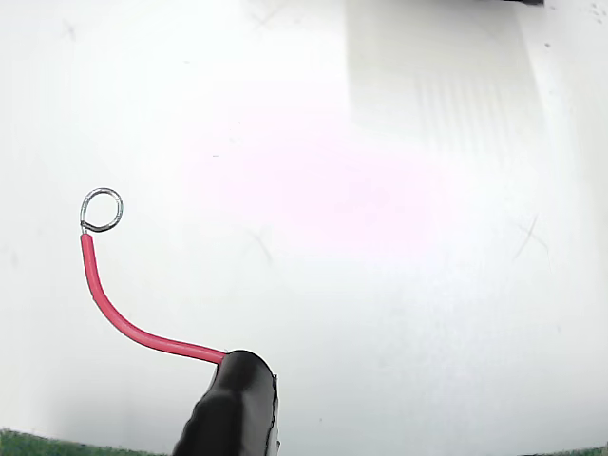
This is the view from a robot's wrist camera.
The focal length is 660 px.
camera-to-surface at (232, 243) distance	25.5 centimeters
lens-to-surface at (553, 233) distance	25.7 centimeters
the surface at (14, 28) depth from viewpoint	30.6 centimeters
